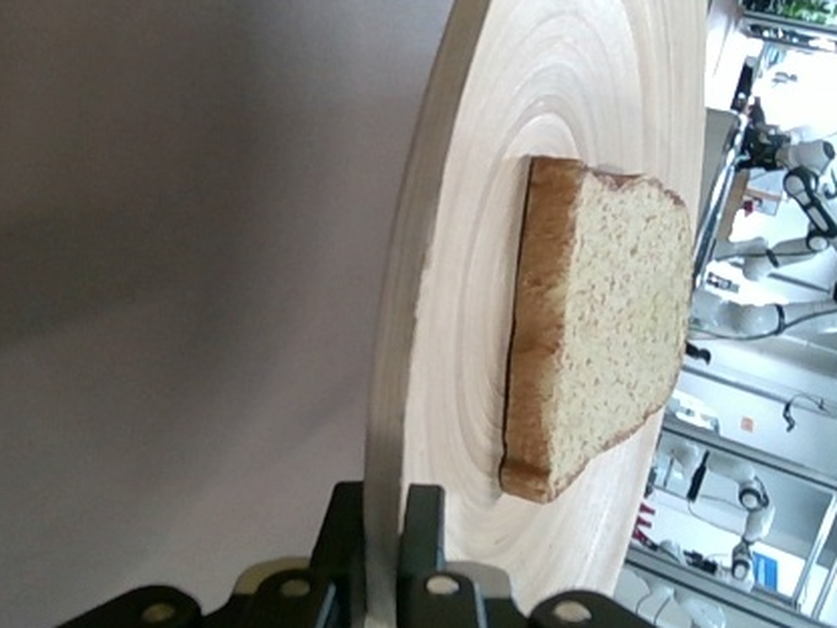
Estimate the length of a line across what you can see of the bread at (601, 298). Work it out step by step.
Actual size: about 10.6 cm
Edges: (583, 470), (615, 176)
Size in the image = sqrt((615 - 583)^2 + (470 - 176)^2) = 296 px
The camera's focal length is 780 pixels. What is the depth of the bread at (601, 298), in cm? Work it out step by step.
Depth = focal length * actual size / size in the image = 780 * 10.6 / 296 = 27.9 cm
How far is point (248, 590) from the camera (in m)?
0.126
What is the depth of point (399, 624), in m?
0.113
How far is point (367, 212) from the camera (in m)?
0.452
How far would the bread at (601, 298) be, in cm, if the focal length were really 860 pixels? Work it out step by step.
Depth = focal length * actual size / size in the image = 860 * 10.6 / 296 = 30.8 cm
